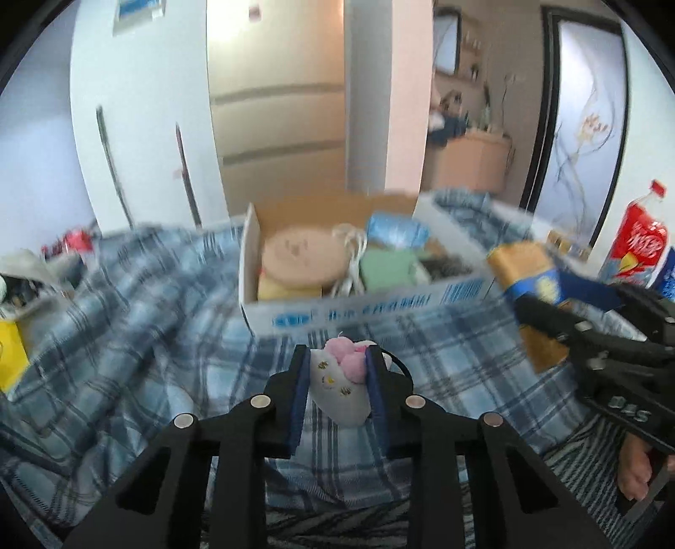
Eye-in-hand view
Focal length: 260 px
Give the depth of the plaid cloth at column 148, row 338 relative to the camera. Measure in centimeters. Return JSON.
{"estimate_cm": 17.1}
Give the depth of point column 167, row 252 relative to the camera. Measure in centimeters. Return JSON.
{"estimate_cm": 29.9}
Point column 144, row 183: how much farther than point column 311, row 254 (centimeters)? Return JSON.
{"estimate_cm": 87.6}
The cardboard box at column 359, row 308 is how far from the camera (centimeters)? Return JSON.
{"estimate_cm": 21.2}
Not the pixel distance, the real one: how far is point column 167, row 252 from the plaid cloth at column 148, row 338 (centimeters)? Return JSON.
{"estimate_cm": 17.3}
